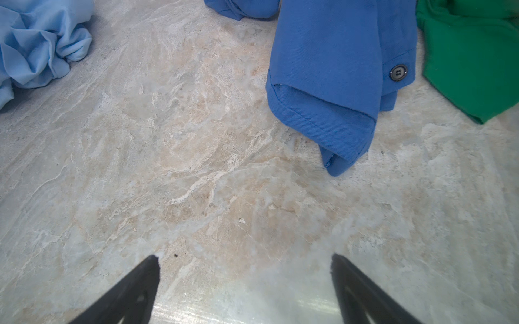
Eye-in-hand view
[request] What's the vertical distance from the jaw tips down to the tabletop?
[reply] 14.3 cm
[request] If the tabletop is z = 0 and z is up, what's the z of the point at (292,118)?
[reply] 6.2 cm
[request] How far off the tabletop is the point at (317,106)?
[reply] 6.5 cm
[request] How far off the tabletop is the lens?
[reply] 24.8 cm
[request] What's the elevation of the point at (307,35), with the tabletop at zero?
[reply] 9.9 cm
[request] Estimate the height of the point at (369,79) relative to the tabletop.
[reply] 6.6 cm
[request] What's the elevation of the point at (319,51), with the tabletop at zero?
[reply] 8.8 cm
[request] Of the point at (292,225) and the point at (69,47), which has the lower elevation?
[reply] the point at (292,225)
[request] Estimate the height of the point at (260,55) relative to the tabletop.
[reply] 0.0 cm
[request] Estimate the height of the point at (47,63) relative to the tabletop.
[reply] 2.9 cm
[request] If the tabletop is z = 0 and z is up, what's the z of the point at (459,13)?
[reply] 2.0 cm
